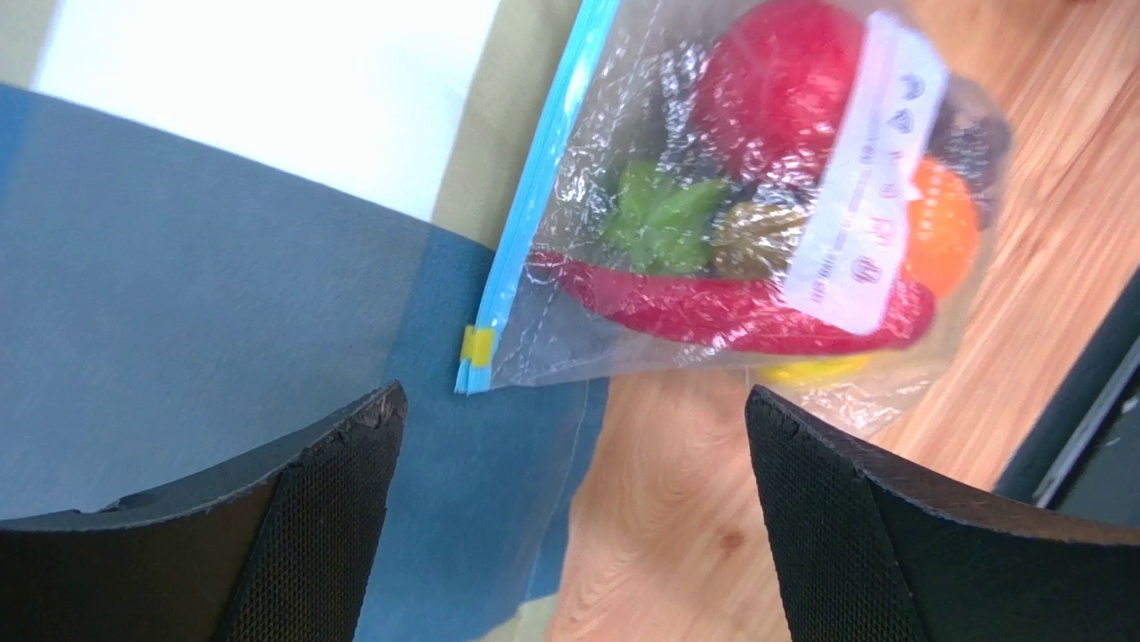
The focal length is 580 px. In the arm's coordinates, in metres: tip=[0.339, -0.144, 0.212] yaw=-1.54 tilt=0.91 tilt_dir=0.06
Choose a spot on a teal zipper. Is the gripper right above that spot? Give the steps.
Teal zipper: at (504, 288)
Where the gripper would land: (584, 381)
Error right in the image ≈ -0.030 m
Error up in the image ≈ 0.036 m
Image right, in the arm's axes = (cos(yaw), sin(yaw)) = (cos(-1.54), sin(-1.54)) = (0.031, -1.000)
Image up, in the arm's axes = (-sin(yaw), cos(yaw)) = (1.000, 0.031)
Move = error right × image right + error up × image up = -0.030 × (0.031, -1.000) + 0.036 × (1.000, 0.031) = (0.035, 0.031) m
New position = tip + move = (0.339, -0.144) + (0.035, 0.031) = (0.374, -0.113) m
Length of the move = √(0.035² + 0.031²) = 0.047 m
Lined up (within 0.02 m)? 0.047 ≥ 0.02, so no
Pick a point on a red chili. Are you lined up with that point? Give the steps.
Red chili: at (718, 313)
Where the gripper would land: (584, 381)
Error right in the image ≈ 0.049 m
Error up in the image ≈ 0.028 m
Image right, in the arm's axes = (cos(yaw), sin(yaw)) = (cos(-1.54), sin(-1.54)) = (0.031, -1.000)
Image up, in the arm's axes = (-sin(yaw), cos(yaw)) = (1.000, 0.031)
Move = error right × image right + error up × image up = 0.049 × (0.031, -1.000) + 0.028 × (1.000, 0.031) = (0.030, -0.048) m
New position = tip + move = (0.339, -0.144) + (0.030, -0.048) = (0.369, -0.192) m
Length of the move = √(0.030² + (-0.048)²) = 0.057 m
Lined up (within 0.02 m)? 0.057 ≥ 0.02, so no
